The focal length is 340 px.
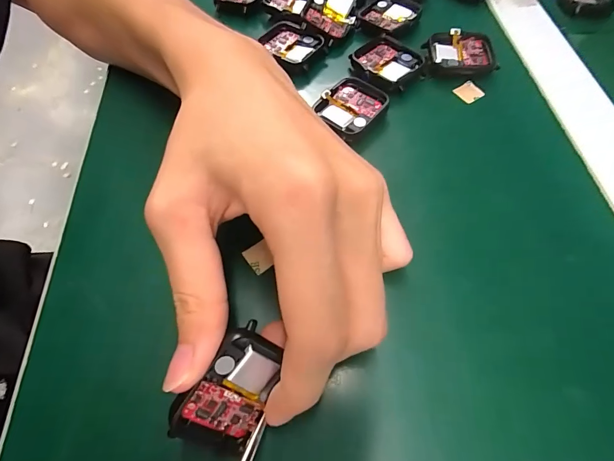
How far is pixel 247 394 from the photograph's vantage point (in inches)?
5.18

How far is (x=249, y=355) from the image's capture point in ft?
0.421

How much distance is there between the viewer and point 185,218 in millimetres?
124

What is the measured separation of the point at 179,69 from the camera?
15.3cm

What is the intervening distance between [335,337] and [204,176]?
0.238 ft

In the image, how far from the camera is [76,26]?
222 millimetres

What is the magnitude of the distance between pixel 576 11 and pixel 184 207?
0.332 meters

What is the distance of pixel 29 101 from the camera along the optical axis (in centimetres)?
129.3

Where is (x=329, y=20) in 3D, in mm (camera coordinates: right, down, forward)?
(17, -155, 250)

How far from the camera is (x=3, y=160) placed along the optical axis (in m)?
1.178

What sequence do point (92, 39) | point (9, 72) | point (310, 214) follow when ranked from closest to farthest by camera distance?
1. point (310, 214)
2. point (92, 39)
3. point (9, 72)

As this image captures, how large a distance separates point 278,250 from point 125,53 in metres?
0.178

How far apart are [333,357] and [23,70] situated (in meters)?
1.707

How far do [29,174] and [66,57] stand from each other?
0.477 m

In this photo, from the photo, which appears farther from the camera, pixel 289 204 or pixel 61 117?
pixel 61 117

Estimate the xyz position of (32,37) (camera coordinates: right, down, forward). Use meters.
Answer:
(-1.011, -0.707, 1.238)

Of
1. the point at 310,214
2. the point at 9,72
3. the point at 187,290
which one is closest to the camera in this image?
the point at 310,214

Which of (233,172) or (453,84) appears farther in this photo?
(453,84)

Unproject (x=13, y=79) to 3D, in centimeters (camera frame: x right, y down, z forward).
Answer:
(-110.5, -56.8, 126.6)

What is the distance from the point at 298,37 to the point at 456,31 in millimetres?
111

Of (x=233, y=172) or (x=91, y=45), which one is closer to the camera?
(x=233, y=172)

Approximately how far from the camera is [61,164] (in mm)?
1135

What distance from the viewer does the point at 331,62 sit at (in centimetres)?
24.3
